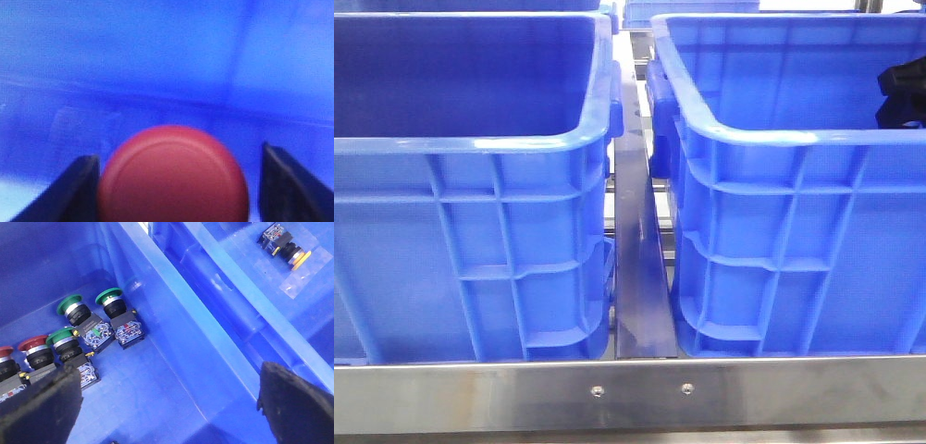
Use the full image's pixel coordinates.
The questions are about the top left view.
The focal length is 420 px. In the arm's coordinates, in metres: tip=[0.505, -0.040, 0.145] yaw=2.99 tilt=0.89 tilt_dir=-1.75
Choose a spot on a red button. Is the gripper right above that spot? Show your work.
Red button: pixel (172, 201)
Spot straight below the gripper: (182, 183)
Error right in the image ≈ -0.003 m
Error up in the image ≈ -0.008 m
Image right, in the arm's axes = (cos(yaw), sin(yaw)) = (cos(2.99), sin(2.99)) = (-0.989, 0.151)
Image up, in the arm's axes = (-sin(yaw), cos(yaw)) = (-0.151, -0.989)
Move = error right × image right + error up × image up = -0.003 × (-0.989, 0.151) + (-0.008) × (-0.151, -0.989) = (0.004, 0.007) m
New position = tip + move = (0.505, -0.040) + (0.004, 0.007) = (0.509, -0.033) m
Length of the move = √(0.004² + 0.007²) = 0.008 m
Lined up (within 0.02 m)? 0.008 < 0.02, so yes
